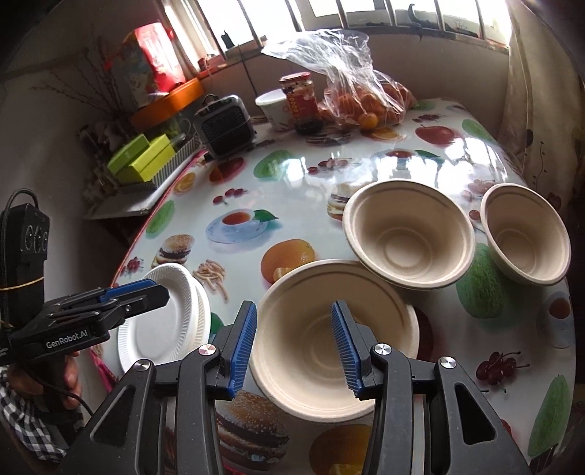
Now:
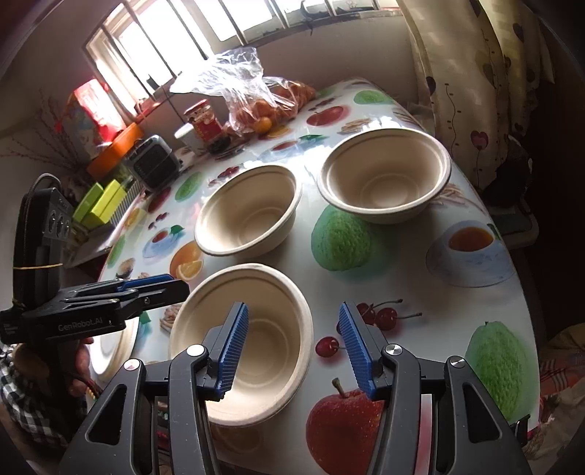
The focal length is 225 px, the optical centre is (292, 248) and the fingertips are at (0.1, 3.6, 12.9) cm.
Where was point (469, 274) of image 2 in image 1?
[557, 337]
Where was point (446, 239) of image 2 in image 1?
[548, 305]
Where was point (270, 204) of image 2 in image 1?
[408, 225]
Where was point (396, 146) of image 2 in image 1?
[530, 210]
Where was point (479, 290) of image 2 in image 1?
[559, 350]
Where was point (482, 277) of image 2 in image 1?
[562, 341]
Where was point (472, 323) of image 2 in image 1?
[552, 375]
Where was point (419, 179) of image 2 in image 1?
[539, 248]
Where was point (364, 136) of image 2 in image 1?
[509, 188]
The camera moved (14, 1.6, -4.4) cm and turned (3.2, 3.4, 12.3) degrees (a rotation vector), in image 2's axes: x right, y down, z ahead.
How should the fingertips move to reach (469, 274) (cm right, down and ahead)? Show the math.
Match in image 1: (557, 337)
Lens distortion: too large to triangulate
Estimated depth ≈ 14.2 cm
Right of the camera ≈ 14.6 cm
Down from the camera ≈ 2.2 cm
Offset = (right, down, depth) - fingertips = (14.6, 2.2, 14.2) - (0.1, 3.6, 12.9) = (14.5, -1.4, 1.3) cm
If I closed now, would that point be between the fingertips? no
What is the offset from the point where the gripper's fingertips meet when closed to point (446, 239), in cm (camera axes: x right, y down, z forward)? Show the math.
Match in image 1: (548, 305)
Lens distortion: too large to triangulate
Estimated depth ≈ 16.8 cm
Right of the camera ≈ 13.9 cm
Down from the camera ≈ -0.8 cm
Offset = (right, down, depth) - fingertips = (13.9, -0.8, 16.8) - (0.1, 3.6, 12.9) = (13.8, -4.4, 3.9) cm
If I closed now, would that point be between the fingertips? no
